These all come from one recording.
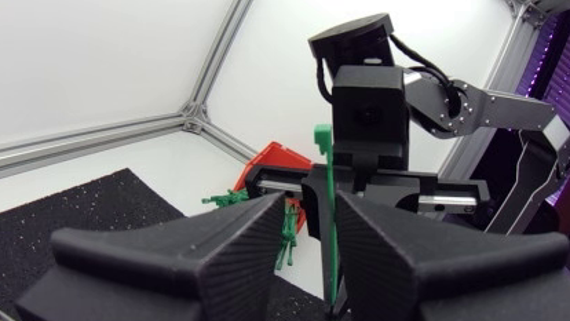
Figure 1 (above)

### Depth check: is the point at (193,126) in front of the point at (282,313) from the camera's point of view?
no

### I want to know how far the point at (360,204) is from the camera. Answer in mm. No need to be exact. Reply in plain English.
The camera is 86 mm from the point at (360,204).

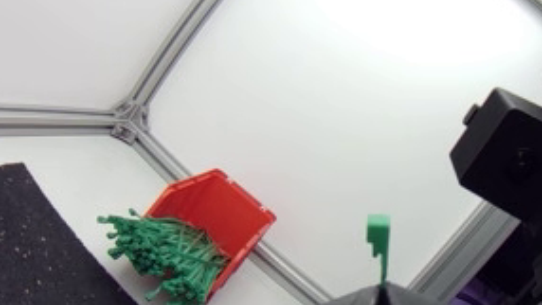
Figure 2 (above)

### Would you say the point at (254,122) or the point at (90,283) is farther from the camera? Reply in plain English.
The point at (254,122), it's more distant.

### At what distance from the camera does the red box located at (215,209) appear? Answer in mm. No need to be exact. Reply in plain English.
Estimated at 781 mm.

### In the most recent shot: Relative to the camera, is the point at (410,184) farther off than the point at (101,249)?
yes

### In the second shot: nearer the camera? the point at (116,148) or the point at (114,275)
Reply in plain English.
The point at (114,275).

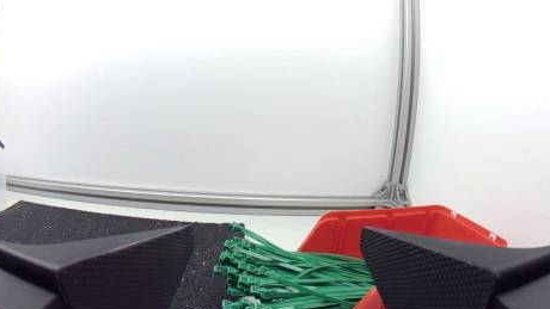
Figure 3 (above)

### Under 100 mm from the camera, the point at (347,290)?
no

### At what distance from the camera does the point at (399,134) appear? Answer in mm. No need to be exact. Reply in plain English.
Looks like 606 mm.

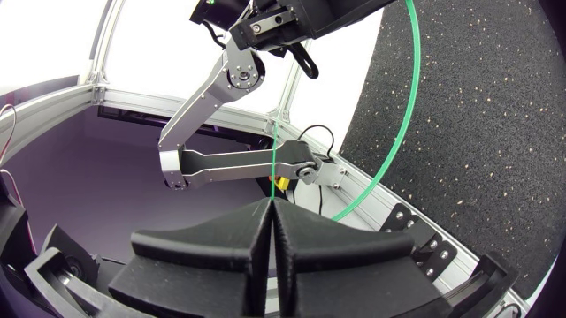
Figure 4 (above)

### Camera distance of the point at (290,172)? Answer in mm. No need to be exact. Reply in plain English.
408 mm.

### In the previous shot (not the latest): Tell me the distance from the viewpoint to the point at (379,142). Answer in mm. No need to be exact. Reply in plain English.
Maybe 642 mm.

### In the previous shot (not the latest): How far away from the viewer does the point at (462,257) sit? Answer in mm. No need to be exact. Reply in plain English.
The point at (462,257) sits about 53 mm away.

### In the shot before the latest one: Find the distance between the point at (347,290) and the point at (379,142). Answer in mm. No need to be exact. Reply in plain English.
Roughly 482 mm.

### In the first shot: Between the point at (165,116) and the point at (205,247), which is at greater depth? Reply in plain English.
The farther one is the point at (165,116).

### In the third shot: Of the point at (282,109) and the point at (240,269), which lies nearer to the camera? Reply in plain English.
I'd say the point at (240,269).

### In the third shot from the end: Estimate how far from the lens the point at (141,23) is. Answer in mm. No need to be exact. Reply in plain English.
Approximately 807 mm.

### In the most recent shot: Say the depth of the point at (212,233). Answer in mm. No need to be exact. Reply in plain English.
Close to 51 mm.

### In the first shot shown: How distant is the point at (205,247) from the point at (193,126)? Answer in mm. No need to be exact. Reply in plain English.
My estimate is 879 mm.

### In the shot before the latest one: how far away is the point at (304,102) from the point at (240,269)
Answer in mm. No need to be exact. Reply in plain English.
That's roughly 445 mm.

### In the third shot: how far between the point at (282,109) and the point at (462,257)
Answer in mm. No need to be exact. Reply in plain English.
That's roughly 571 mm.

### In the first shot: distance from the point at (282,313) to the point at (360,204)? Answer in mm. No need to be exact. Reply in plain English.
The distance is about 417 mm.

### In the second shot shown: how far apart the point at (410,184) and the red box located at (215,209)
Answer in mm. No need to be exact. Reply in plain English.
It comes to 368 mm.

